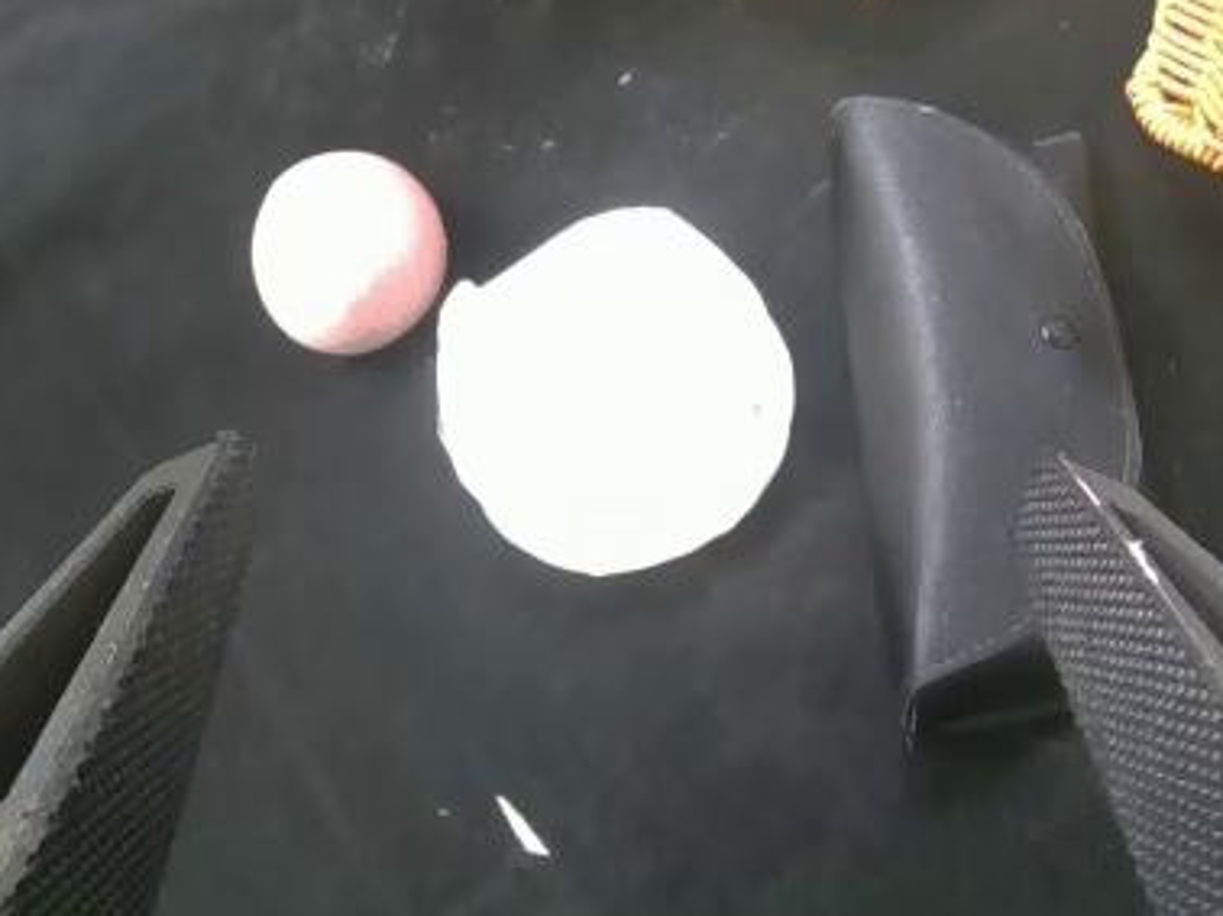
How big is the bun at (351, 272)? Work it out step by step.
Actual size: about 6.8 cm
Edge pixels: (351, 150), (351, 354)
Size in pixels = 354 - 150 = 204 px
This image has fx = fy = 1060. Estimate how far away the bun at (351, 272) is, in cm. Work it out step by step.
Depth = focal length * actual size / size in pixels = 1060 * 6.8 / 204 = 35.3 cm
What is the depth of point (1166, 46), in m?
0.283
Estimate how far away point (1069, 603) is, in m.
0.116
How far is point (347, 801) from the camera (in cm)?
31.3
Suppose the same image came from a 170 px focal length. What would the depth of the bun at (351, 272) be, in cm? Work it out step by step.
Depth = focal length * actual size / size in pixels = 170 * 6.8 / 204 = 5.7 cm
